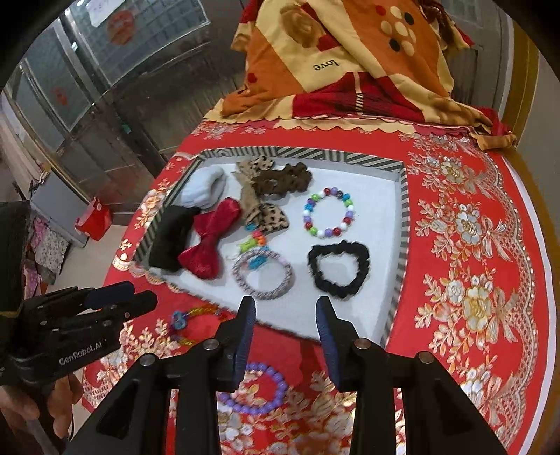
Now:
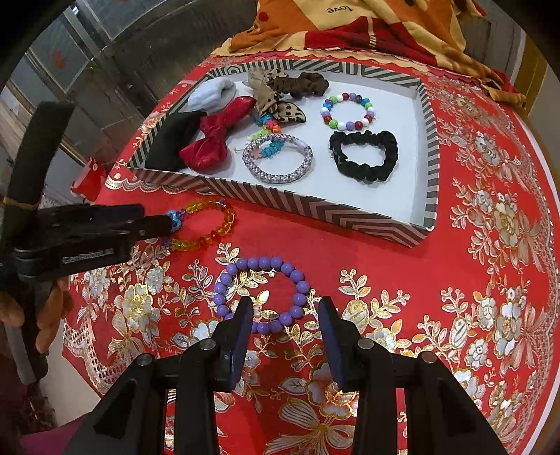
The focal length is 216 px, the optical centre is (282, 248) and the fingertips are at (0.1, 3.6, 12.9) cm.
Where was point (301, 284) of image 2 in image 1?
[281, 383]
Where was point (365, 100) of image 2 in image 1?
[345, 197]
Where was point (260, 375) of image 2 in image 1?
[253, 439]
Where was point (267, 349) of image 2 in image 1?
[258, 424]
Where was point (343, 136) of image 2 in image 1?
[321, 248]
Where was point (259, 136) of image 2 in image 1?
[246, 248]
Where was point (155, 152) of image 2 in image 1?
[156, 250]
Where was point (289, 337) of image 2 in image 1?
[273, 417]
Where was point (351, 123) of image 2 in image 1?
[329, 230]
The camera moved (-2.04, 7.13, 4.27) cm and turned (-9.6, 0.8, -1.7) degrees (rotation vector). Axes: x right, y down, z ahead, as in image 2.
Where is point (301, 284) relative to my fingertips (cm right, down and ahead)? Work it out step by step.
Match in image 1: (281, 383)
Lens distortion: too large to triangulate
Depth by eye ≈ 14.9 cm
Right of the camera = (x - centre x) × depth / focal length = (301 - 282) × 14.9 / 216 = 1.3 cm
Down from the camera = (y - centre y) × depth / focal length = (284 - 248) × 14.9 / 216 = 2.5 cm
From the fingertips = (right, down, depth) - fingertips = (1.3, 2.5, 14.9) - (0.1, 3.6, 12.9) = (1.2, -1.1, 2.0) cm
Between the fingers? no
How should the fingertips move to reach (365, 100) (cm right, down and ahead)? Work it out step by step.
Match in image 1: (345, 197)
Lens distortion: too large to triangulate
Depth by eye ≈ 19.5 cm
Right of the camera ≈ 9.7 cm
Down from the camera ≈ -17.2 cm
From the fingertips = (right, down, depth) - fingertips = (9.7, -17.2, 19.5) - (0.1, 3.6, 12.9) = (9.6, -20.8, 6.6) cm
Between the fingers? no
